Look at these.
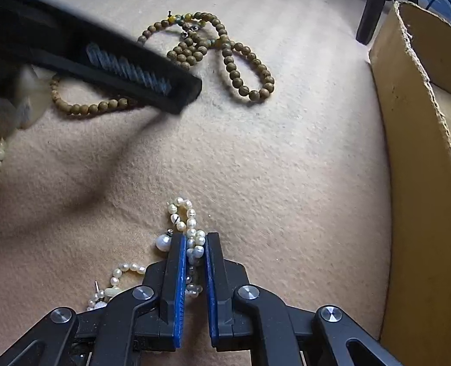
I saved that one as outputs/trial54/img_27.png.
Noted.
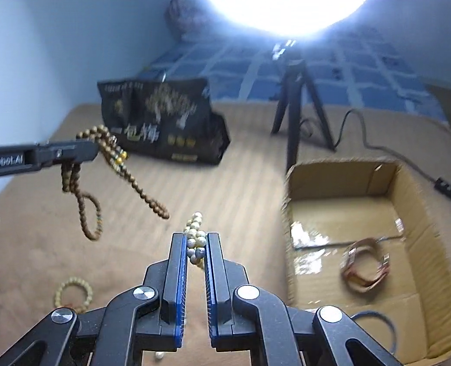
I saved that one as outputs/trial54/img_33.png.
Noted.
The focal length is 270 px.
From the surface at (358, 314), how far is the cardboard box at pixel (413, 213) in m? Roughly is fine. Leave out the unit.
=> 0.14
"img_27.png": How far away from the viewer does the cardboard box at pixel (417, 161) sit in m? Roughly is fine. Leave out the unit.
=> 0.10
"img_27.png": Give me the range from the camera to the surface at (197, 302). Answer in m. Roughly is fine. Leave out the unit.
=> 0.11
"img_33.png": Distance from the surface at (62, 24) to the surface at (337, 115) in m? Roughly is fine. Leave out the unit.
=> 0.74
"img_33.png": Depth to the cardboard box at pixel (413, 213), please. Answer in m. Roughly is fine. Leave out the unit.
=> 0.27
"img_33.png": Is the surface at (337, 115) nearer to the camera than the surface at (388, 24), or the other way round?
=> surface at (337, 115)
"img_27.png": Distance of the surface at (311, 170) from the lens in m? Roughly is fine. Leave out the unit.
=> 0.14
